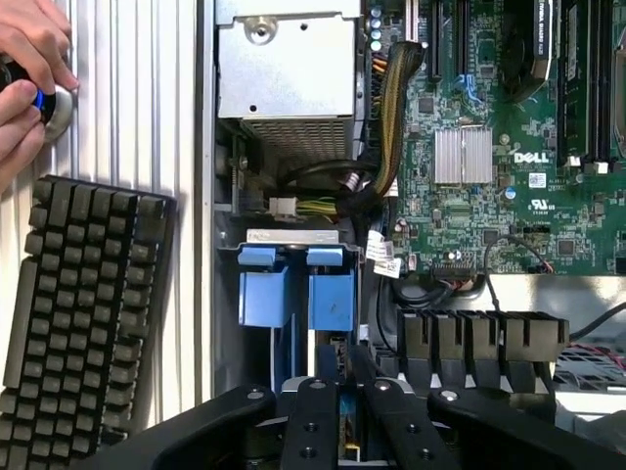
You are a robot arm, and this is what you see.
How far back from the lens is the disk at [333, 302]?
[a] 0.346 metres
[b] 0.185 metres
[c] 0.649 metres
b
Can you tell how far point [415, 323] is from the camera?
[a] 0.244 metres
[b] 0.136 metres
a
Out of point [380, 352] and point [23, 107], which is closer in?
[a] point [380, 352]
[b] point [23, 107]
a
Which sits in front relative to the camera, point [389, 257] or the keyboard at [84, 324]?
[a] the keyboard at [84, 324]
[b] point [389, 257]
b
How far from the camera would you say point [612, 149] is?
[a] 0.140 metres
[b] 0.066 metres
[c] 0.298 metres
c
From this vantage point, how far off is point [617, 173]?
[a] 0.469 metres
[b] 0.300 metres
b
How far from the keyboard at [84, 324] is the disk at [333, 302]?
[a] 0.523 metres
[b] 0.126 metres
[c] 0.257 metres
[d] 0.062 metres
c
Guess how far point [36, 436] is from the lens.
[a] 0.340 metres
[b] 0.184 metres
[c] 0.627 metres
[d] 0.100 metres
a
